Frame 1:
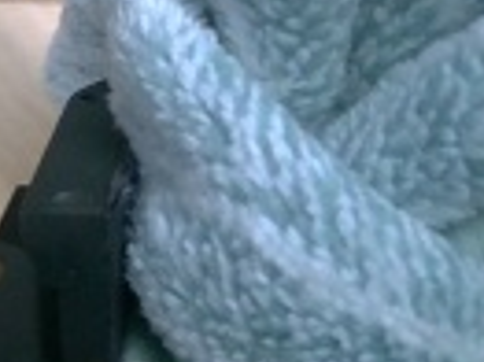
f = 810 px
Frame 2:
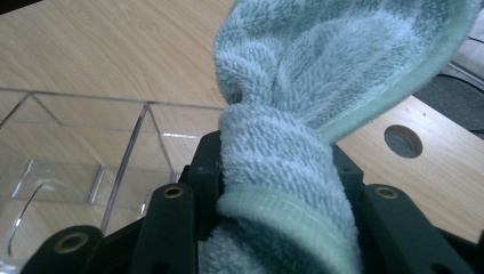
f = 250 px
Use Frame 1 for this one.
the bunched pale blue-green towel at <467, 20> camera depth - 6.7 centimeters
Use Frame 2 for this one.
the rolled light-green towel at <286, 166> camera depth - 7.0 centimeters
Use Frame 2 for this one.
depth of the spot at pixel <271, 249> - 6.6 centimeters
